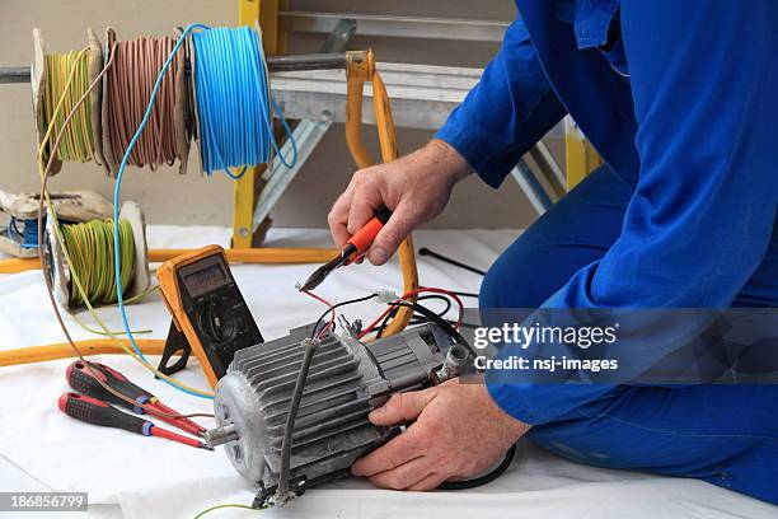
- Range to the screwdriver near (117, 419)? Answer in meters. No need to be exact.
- 1.5 metres
